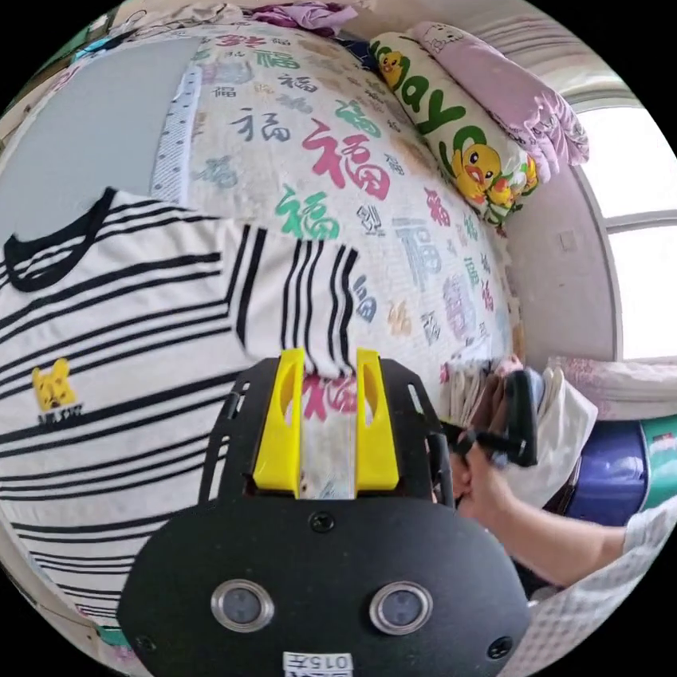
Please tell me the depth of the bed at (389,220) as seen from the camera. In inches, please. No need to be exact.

17 inches.

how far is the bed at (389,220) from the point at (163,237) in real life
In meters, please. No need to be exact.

0.42 meters.

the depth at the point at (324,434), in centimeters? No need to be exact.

35 centimeters.

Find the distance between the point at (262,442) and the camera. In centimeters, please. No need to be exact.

7 centimeters.

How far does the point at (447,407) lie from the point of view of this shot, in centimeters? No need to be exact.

51 centimeters.

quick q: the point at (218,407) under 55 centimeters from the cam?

Yep.

